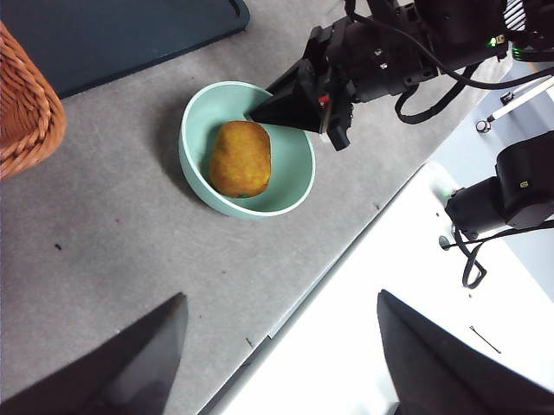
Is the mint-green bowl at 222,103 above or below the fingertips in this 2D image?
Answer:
above
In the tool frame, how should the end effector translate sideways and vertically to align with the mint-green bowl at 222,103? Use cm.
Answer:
left 5.5 cm, up 3.6 cm
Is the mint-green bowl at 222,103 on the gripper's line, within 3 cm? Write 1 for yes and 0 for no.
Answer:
0
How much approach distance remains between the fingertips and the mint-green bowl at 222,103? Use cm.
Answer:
~25.2 cm
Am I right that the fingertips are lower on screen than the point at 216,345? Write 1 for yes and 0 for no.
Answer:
0
